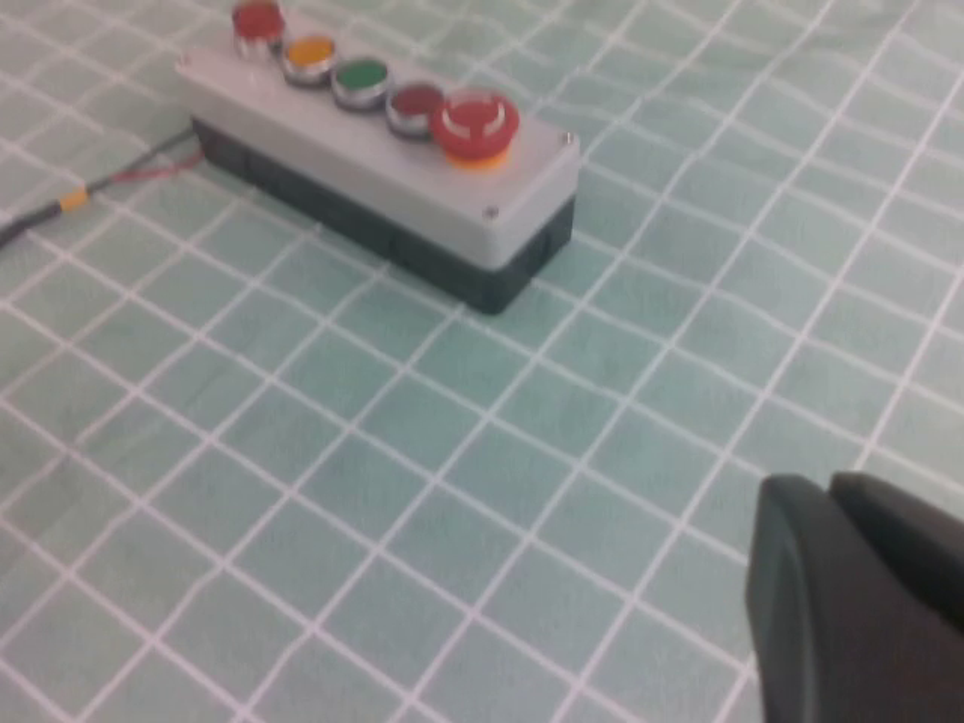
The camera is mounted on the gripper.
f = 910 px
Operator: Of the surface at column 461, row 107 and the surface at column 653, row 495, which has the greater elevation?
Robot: The surface at column 461, row 107
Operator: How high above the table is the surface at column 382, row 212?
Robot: Approximately 3.4cm
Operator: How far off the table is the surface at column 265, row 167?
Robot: Approximately 2.2cm
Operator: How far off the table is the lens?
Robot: Approximately 34.2cm
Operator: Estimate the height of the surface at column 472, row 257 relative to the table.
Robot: Approximately 3.5cm
